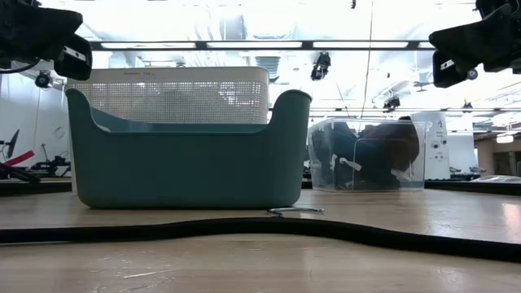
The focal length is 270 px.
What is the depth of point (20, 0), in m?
0.346
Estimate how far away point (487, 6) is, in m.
0.356
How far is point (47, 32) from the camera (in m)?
0.310
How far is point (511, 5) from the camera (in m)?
0.329
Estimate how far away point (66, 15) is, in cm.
31.0
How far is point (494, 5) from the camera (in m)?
0.347
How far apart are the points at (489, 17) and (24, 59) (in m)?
0.578
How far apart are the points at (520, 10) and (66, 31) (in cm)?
54.3
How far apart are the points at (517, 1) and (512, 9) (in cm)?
1.0
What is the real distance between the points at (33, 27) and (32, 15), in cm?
1.4
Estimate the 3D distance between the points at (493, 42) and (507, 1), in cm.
7.0
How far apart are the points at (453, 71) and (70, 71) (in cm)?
57.5
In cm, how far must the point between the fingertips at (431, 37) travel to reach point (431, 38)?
0.3
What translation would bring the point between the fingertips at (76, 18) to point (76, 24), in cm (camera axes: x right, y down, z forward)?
-0.1, 0.6, 0.1
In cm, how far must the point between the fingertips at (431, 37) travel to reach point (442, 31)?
1.2
